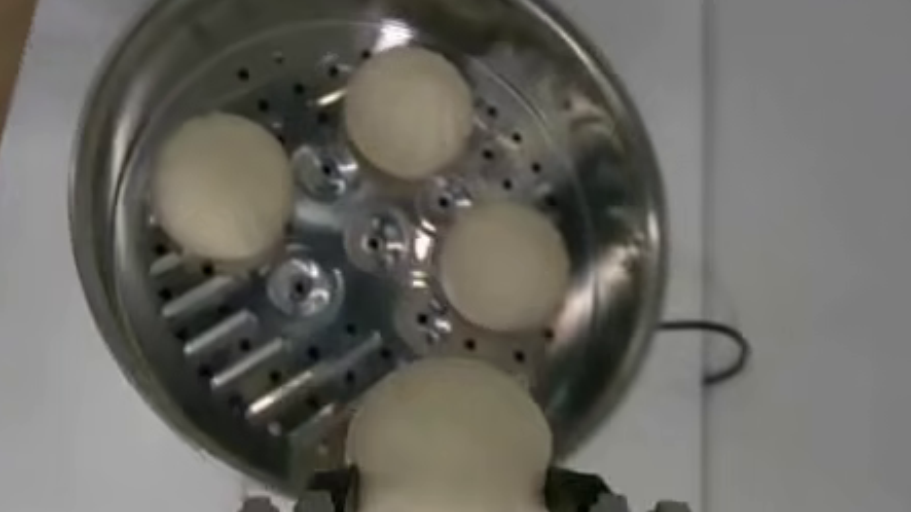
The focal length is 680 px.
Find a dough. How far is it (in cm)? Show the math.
Position in the image: (406, 93)
Edges: (363, 66), (455, 157)
Apparent size = sqrt((455 - 363)^2 + (157 - 66)^2) = 129 px
Actual size ≈ 7.2 cm
Distance = focal length * actual size / apparent size = 680 * 7.2 / 129 = 38.0 cm
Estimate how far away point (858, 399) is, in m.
0.60
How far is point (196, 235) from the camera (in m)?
0.35
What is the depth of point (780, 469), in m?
0.56
